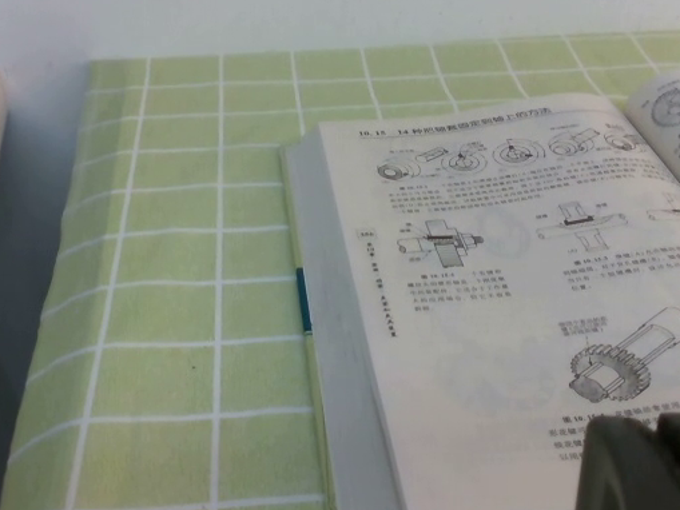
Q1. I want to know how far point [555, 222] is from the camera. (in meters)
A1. 0.378

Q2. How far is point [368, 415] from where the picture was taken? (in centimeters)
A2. 28.7

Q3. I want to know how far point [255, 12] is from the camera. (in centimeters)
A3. 59.0

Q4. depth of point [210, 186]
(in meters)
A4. 0.452

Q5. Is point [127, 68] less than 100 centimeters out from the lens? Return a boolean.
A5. True

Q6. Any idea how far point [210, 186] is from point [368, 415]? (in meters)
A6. 0.208

